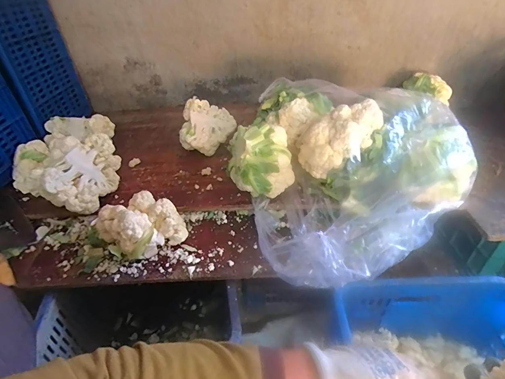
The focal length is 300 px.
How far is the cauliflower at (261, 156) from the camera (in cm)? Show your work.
Opposite edges: (264, 122), (264, 196)
Real size ≈ 16.3 cm
Size in the image = 196 - 122 = 74 px
Distance = focal length × real size / size in the image = 300 × 16.3 / 74 = 66.1 cm
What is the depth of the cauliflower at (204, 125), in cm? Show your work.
Opposite edges: (183, 110), (236, 127)
Real size ≈ 15.7 cm
Size in the image = √((236 - 183)² + (127 - 110)²) = 56 px
Distance = focal length × real size / size in the image = 300 × 15.7 / 56 = 84.1 cm
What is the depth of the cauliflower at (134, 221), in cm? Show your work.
Opposite edges: (99, 238), (174, 204)
Real size ≈ 16.3 cm
Size in the image = √((174 - 99)² + (238 - 204)²) = 82 px
Distance = focal length × real size / size in the image = 300 × 16.3 / 82 = 59.6 cm
